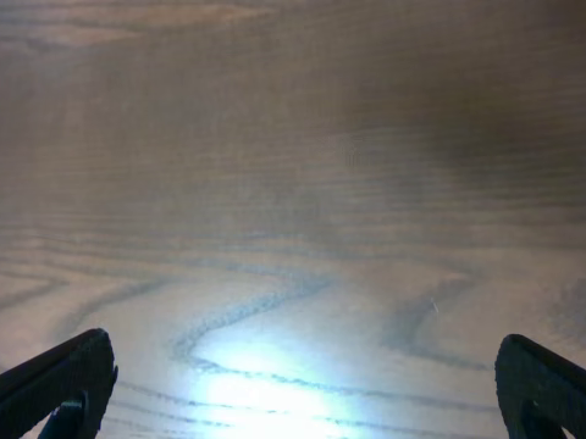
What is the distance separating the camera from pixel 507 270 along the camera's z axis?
0.214 meters

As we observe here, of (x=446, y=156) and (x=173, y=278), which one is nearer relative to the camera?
(x=446, y=156)

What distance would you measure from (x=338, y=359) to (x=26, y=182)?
264mm

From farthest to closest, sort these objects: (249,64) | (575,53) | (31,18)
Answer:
(31,18) > (249,64) > (575,53)

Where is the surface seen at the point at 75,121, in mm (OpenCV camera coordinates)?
(-162, -73, 295)

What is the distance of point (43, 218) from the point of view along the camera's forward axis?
0.295 meters

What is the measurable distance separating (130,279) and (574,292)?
269 mm

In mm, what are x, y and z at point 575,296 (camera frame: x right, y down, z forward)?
(149, 41, 204)

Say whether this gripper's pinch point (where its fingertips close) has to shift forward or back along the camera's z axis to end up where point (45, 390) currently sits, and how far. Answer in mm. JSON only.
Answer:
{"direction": "back", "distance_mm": 20}

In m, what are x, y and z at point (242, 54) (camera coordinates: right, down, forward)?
(-0.034, -0.111, 0.265)

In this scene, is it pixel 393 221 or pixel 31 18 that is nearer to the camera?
pixel 393 221

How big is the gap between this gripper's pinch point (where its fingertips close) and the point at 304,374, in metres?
0.154

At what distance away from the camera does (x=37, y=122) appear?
304 mm

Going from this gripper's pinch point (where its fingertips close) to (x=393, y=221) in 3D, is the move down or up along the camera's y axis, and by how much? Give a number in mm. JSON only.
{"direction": "up", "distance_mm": 33}

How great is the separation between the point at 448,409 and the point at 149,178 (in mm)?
235

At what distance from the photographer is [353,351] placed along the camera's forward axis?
0.231 m

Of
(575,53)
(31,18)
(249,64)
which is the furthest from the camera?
(31,18)

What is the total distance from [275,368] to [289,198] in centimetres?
10.5

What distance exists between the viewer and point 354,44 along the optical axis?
0.806 feet

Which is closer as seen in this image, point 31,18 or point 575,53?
point 575,53

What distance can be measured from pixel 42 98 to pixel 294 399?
287 mm

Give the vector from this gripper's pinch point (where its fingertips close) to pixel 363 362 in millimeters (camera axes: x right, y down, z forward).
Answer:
(39, 49, 134)

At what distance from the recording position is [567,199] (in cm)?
20.9

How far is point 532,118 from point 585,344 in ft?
0.406

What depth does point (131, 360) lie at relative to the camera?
26.8 cm

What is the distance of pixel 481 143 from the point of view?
22.2 cm

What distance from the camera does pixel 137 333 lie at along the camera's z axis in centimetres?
26.8
